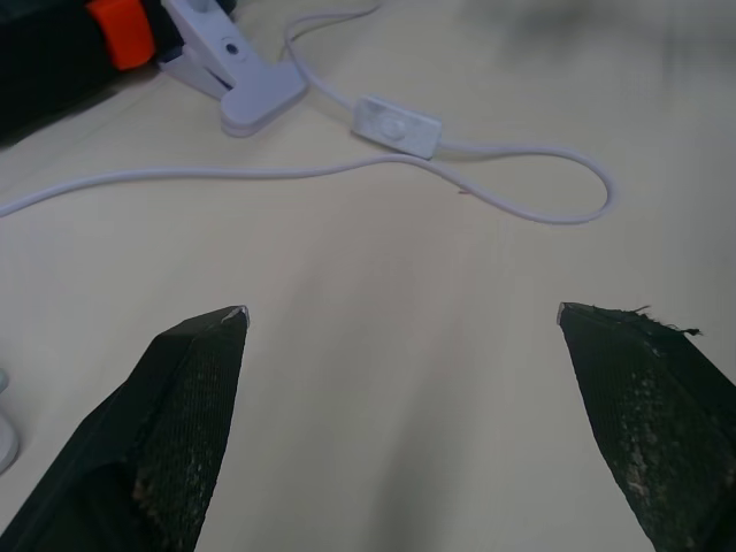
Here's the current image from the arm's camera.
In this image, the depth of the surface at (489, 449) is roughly 18.8cm.
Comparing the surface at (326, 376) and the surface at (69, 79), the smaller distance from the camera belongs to the surface at (326, 376).
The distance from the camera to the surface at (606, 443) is 8.3cm.
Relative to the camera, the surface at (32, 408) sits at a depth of 18.7cm.
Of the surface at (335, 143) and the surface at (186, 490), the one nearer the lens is the surface at (186, 490).
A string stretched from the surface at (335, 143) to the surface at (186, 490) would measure 25.5cm.
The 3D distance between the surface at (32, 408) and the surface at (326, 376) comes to 12.3cm.
